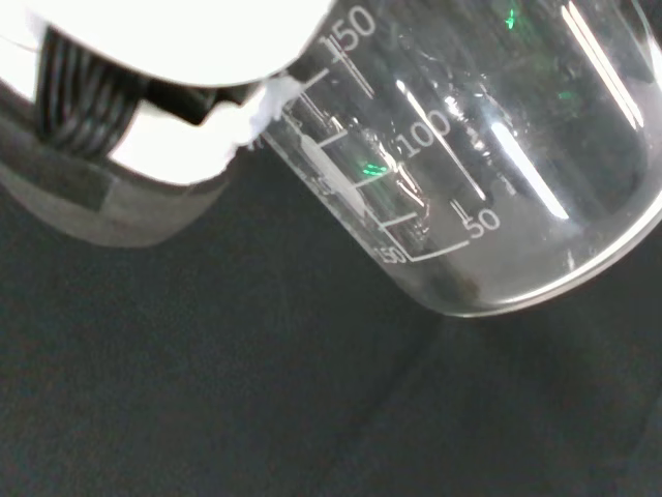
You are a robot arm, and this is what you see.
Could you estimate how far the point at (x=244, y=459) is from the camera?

Close to 11 inches.

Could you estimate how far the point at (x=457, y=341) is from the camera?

Close to 13 inches.

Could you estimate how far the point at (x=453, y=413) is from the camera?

Close to 13 inches.

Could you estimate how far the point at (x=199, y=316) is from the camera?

Close to 10 inches.

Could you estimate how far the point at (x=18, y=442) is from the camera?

Close to 9 inches.

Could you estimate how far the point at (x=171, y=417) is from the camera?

Close to 10 inches.

